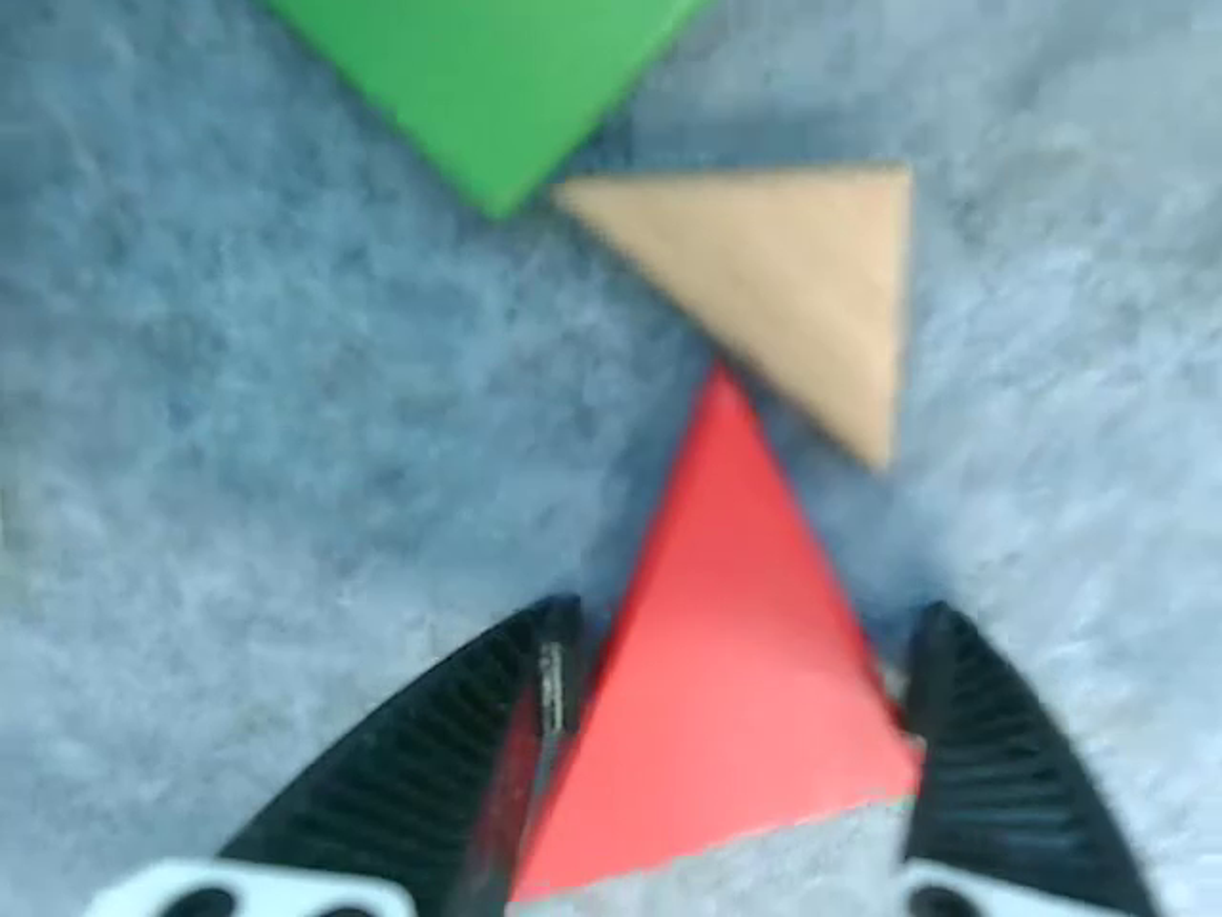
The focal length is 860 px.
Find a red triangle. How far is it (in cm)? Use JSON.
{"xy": [739, 721], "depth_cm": 11.6}
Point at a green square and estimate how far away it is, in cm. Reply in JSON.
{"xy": [499, 85], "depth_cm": 8.0}
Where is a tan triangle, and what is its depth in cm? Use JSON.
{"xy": [783, 262], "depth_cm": 8.6}
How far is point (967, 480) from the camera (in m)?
0.106
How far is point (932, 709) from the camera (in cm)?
9.7
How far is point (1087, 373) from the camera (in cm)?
9.9
